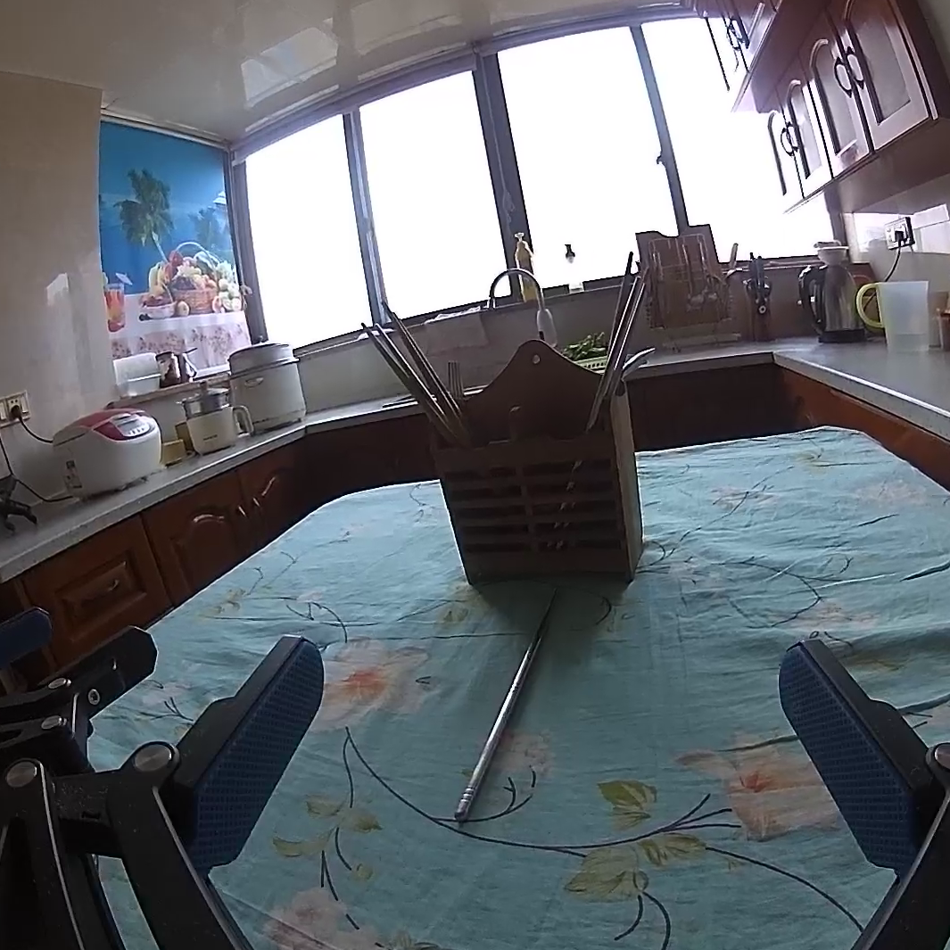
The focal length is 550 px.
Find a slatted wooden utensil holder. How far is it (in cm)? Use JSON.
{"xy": [543, 494], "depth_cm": 38.0}
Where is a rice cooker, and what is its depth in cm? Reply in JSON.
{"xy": [107, 450], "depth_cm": 97.8}
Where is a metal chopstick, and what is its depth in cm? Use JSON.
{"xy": [508, 704], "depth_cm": 26.3}
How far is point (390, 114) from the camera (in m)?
1.803
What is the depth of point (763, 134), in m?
1.576
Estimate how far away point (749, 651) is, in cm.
26.7
